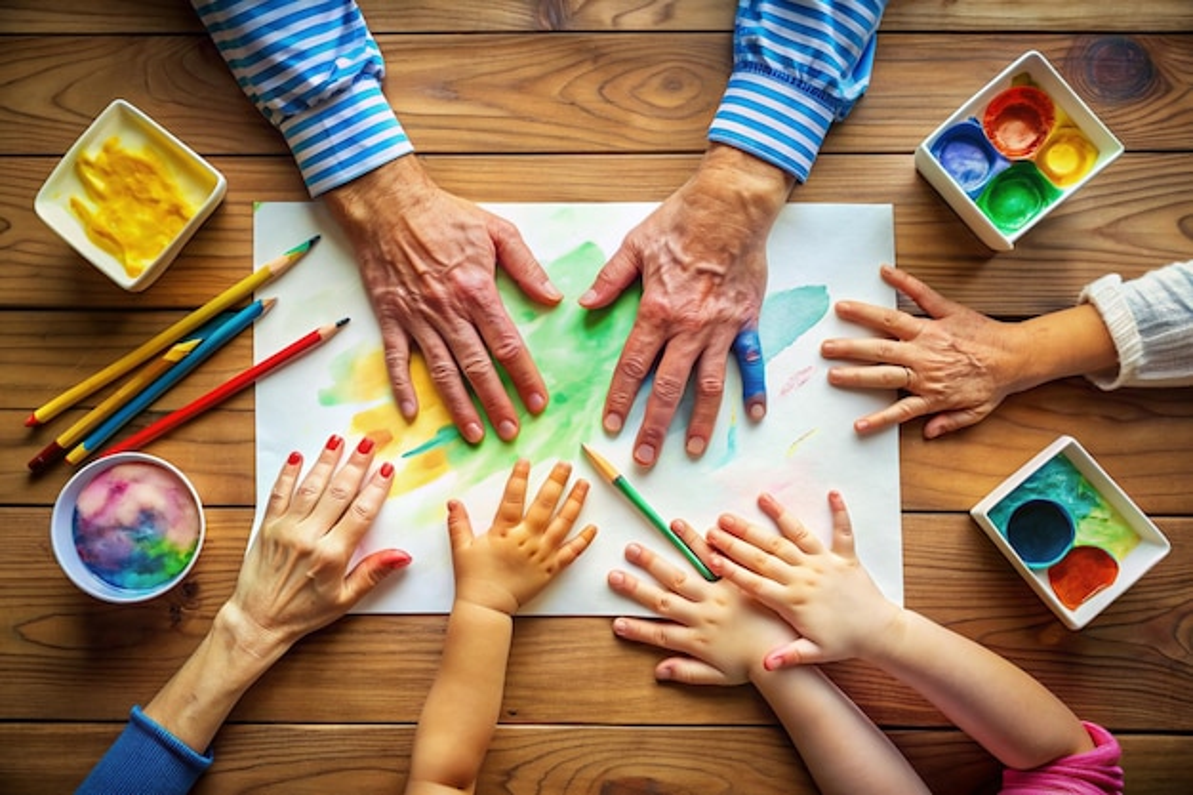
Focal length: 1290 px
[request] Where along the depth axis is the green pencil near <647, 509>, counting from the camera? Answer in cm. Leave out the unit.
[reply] 80.3
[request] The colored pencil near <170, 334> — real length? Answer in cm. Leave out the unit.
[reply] 21.5
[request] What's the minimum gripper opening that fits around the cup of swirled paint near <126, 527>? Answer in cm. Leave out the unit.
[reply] 9.3
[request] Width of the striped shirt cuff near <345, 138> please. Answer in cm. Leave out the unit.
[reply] 6.8
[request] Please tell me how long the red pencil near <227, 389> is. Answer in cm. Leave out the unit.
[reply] 17.6
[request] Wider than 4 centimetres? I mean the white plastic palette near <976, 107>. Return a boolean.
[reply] True
